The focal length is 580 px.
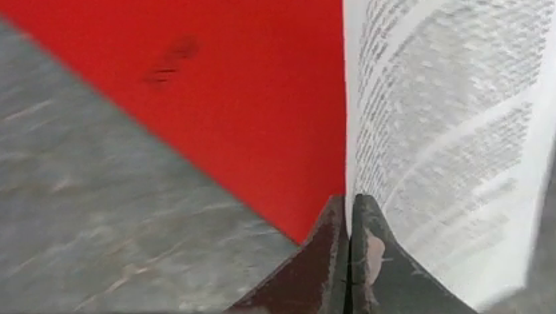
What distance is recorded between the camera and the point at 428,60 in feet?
0.596

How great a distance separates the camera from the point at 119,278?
0.350m

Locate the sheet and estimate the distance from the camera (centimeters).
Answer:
[467, 40], 18.1 centimeters

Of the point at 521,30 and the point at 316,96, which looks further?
the point at 316,96

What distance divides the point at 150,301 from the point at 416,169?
20.8 cm

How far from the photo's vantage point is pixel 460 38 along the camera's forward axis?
7.12 inches

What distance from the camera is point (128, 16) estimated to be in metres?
0.387

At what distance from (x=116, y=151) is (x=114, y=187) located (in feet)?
0.074

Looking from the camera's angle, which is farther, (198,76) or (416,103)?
(198,76)

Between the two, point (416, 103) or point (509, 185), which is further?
point (509, 185)

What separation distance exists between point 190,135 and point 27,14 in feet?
0.441

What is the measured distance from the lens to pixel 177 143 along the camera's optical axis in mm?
368

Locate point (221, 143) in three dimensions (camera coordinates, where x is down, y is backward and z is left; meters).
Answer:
(-0.008, -0.366, 0.034)

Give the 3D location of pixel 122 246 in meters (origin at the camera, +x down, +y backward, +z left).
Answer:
(0.052, -0.355, 0.089)

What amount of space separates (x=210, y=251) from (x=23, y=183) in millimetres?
118

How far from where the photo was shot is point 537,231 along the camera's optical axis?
354 mm

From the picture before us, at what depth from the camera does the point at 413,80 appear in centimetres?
18.3

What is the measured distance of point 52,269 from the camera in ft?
1.155
